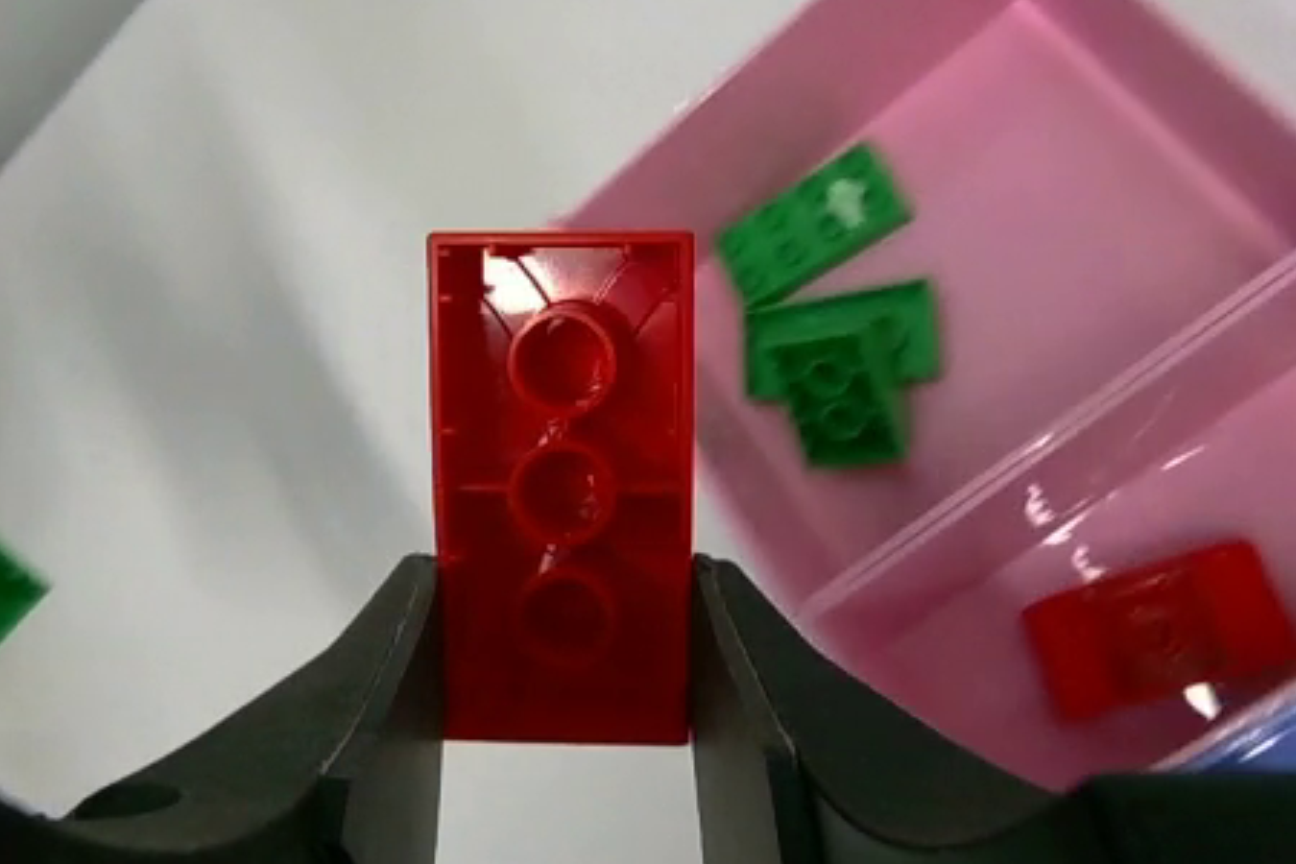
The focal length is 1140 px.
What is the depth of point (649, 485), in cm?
12.8
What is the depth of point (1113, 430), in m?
0.283
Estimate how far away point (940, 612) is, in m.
0.339
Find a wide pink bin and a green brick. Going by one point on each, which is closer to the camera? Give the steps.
Wide pink bin: at (1208, 347), depth ~ 26.4 cm
Green brick: at (790, 240), depth ~ 38.2 cm
Depths: 26.4 < 38.2
Closer to the camera: wide pink bin
